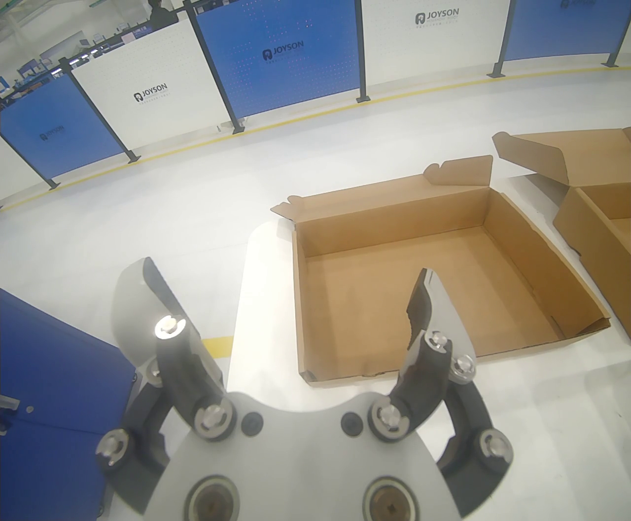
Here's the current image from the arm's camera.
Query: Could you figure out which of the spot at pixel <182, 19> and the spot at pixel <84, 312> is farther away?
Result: the spot at pixel <182, 19>
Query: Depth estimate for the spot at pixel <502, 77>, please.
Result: 250 centimetres
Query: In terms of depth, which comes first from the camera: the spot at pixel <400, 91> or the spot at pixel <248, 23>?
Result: the spot at pixel <248, 23>
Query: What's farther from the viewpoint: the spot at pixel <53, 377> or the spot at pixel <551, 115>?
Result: the spot at pixel <551, 115>
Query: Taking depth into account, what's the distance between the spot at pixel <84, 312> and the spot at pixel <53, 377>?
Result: 96 centimetres
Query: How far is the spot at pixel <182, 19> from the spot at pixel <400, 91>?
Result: 241 centimetres
